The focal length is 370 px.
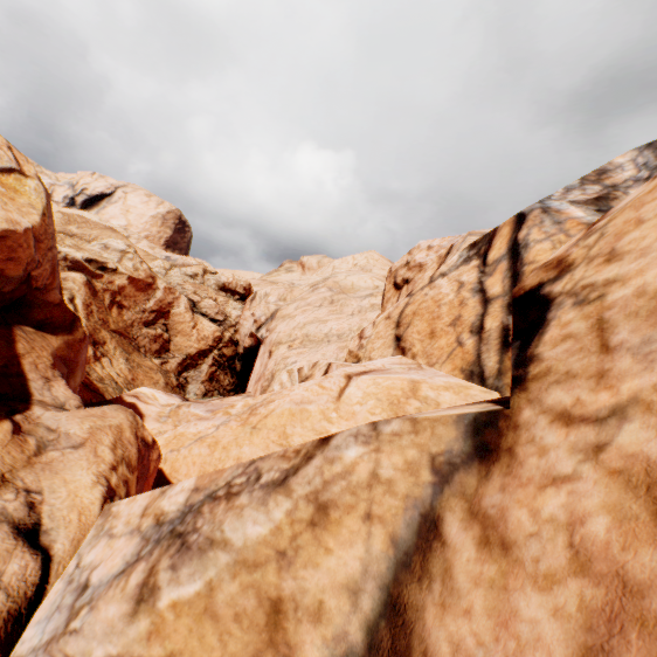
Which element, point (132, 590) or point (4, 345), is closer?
point (132, 590)

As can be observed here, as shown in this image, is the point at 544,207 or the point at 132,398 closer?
the point at 544,207

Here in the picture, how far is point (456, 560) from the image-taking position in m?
3.23

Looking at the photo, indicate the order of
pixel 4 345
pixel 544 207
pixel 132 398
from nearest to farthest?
1. pixel 4 345
2. pixel 544 207
3. pixel 132 398

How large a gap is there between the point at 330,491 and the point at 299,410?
277 inches

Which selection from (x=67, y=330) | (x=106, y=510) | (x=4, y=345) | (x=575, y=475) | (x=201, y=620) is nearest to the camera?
(x=575, y=475)

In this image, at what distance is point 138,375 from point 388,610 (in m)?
23.0

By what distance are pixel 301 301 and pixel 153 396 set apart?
10.7 metres

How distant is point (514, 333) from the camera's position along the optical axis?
4.74m

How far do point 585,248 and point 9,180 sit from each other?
12.7 metres

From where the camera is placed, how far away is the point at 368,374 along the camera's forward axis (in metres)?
12.1

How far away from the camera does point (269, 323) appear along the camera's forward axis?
25.3 meters

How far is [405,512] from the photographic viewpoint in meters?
3.76

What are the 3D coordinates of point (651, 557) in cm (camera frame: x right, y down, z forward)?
(173, 123, 192)

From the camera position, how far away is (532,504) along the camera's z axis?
2.79 metres

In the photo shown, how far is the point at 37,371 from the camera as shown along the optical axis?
28.0 ft

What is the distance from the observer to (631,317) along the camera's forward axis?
306 centimetres

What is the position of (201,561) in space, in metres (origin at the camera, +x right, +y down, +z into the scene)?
(-1.46, 2.70, 4.33)

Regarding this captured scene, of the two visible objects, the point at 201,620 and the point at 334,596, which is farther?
the point at 201,620

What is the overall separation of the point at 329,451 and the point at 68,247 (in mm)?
23867

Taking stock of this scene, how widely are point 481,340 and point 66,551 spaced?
34.2 feet

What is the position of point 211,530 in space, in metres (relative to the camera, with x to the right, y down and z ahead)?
(-1.41, 2.45, 4.53)

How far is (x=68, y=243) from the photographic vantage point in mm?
22674
